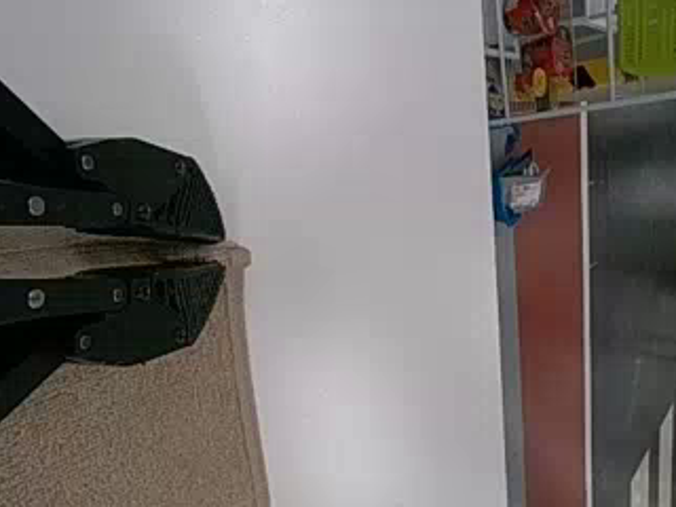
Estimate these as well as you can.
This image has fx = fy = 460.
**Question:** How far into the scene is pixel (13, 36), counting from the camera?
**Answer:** Approximately 7.3 in.

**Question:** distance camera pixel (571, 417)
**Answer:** Approximately 110.2 in.

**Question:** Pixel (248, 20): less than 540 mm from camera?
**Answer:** Yep.

